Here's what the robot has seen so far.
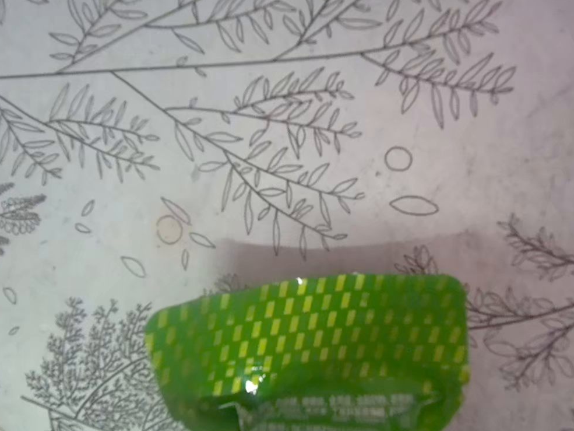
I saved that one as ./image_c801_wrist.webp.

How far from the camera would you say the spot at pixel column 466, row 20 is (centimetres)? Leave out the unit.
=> 9.3
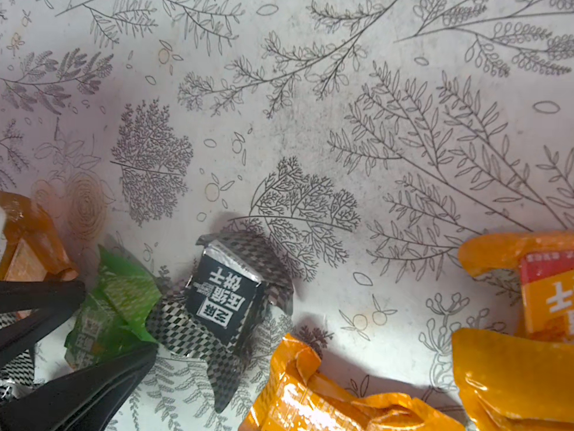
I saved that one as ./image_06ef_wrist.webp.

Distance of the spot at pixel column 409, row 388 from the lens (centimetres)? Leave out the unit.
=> 15.6
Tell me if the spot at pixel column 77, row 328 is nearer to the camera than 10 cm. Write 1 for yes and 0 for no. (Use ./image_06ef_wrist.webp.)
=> 0
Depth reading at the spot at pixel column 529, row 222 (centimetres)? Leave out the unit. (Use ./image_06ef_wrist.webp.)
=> 13.5
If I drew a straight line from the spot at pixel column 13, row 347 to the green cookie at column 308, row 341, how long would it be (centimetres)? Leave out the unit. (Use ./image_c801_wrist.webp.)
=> 9.4
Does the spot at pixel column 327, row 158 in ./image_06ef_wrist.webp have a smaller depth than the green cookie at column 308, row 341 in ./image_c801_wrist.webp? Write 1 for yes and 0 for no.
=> 0
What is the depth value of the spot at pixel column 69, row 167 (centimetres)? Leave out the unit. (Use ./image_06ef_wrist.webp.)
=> 26.0
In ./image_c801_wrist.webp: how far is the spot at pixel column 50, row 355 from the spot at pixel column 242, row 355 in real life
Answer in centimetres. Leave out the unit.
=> 6.9
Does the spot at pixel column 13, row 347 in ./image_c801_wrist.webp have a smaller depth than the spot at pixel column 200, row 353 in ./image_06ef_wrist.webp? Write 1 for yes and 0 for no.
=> 1
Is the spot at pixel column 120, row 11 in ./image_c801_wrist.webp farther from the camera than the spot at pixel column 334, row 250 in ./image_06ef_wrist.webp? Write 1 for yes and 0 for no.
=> 0
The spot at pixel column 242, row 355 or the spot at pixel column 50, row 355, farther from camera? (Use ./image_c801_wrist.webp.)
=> spot at pixel column 50, row 355
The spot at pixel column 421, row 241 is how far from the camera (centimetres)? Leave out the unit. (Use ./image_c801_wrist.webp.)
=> 9.4
